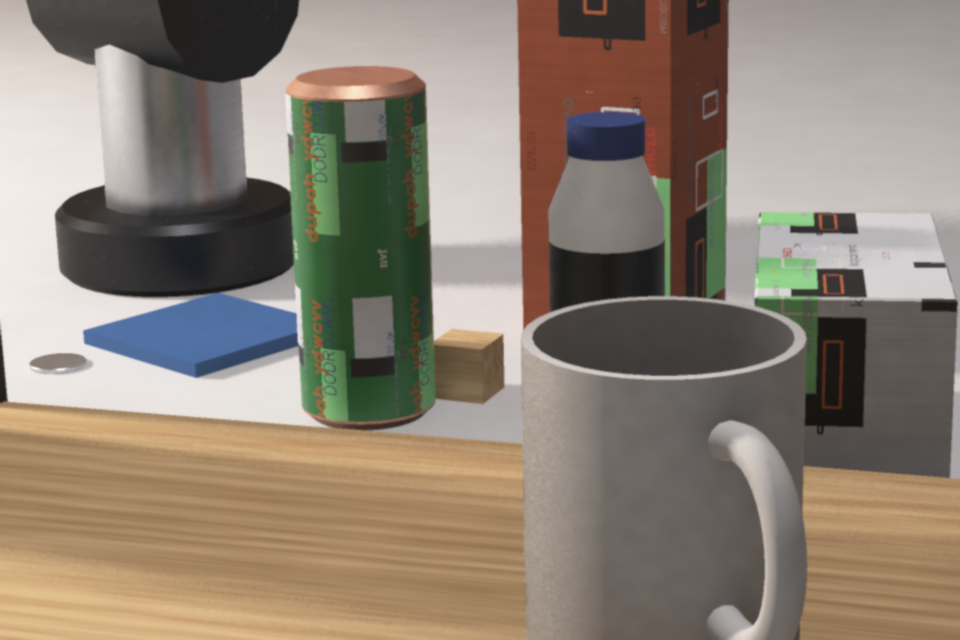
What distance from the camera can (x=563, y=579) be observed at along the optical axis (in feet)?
1.744

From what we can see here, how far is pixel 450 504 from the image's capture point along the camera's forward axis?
667mm

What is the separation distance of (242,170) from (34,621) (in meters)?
0.455

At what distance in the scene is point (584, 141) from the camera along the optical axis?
0.766 meters

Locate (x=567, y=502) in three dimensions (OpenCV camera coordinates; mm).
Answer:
(22, 47, 524)

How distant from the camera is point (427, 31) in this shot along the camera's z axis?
5.848 feet

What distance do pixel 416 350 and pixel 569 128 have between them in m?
0.103

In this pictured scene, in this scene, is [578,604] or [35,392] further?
[35,392]

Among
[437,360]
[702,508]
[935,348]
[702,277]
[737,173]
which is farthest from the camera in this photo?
[737,173]

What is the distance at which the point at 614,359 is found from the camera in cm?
57.5

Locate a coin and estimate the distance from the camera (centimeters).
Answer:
(57, 363), 87.4 centimeters

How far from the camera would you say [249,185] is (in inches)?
41.30

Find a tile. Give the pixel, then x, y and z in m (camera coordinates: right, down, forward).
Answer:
(199, 334), at (-0.123, 0.006, 0.896)

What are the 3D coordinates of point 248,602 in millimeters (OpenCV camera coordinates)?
(-67, 82, 596)

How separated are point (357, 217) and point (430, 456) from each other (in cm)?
10.3

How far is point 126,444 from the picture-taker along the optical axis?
72.9 centimetres

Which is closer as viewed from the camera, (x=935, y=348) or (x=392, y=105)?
(x=935, y=348)

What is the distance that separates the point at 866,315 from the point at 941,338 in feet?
0.086

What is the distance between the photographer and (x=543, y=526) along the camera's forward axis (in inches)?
21.05
